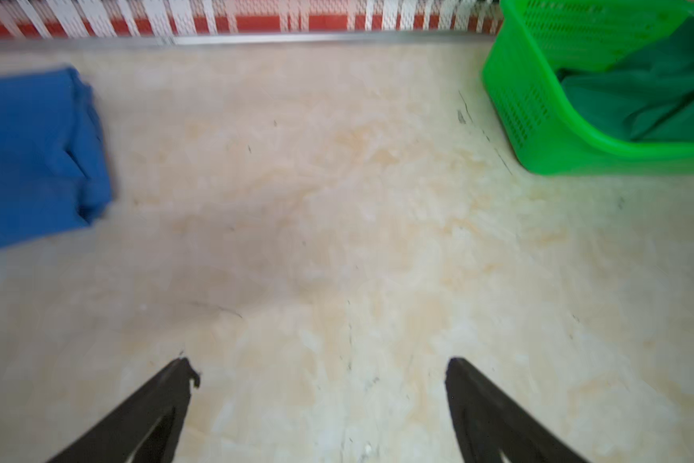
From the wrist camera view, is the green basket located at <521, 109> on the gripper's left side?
no
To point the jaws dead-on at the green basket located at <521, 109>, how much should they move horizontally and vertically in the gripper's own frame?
263 mm right, then 55 mm up
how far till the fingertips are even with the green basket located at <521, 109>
295 mm
